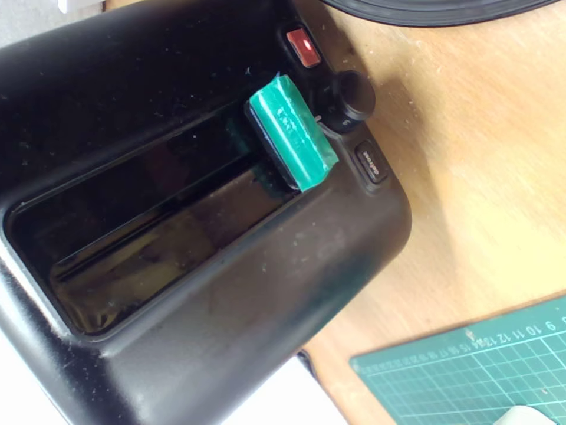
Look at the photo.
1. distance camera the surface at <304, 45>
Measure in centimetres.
It's 26 cm away.
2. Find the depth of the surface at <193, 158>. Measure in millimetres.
Roughly 211 mm from the viewpoint.
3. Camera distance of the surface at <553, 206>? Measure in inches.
Close to 10 in.
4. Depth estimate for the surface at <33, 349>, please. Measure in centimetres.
17 cm or so.
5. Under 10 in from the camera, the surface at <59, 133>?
Yes
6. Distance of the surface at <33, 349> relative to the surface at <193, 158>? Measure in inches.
About 4 in apart.
